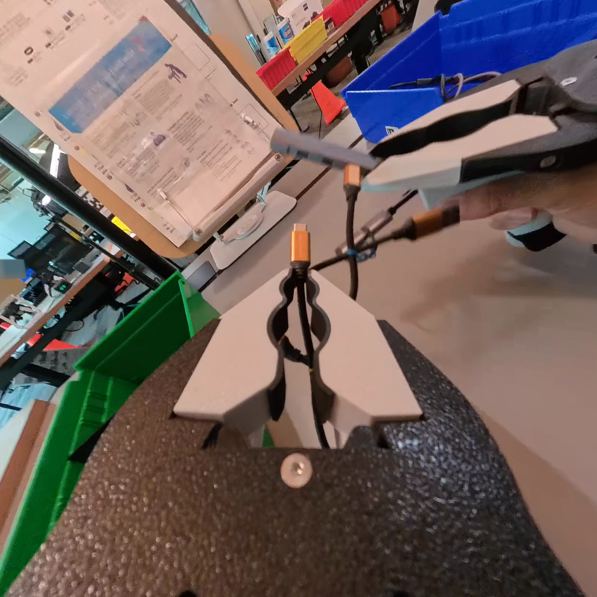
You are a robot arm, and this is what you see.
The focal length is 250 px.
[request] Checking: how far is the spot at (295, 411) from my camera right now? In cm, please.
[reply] 25.3 cm.
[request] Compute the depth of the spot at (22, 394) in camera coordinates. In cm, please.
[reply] 322.5 cm.
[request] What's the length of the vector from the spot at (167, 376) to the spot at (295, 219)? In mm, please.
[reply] 464 mm.
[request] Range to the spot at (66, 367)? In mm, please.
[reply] 2187 mm.
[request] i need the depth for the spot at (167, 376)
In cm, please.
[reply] 7.4 cm.
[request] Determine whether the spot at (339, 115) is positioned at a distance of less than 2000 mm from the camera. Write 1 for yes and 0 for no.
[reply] 0
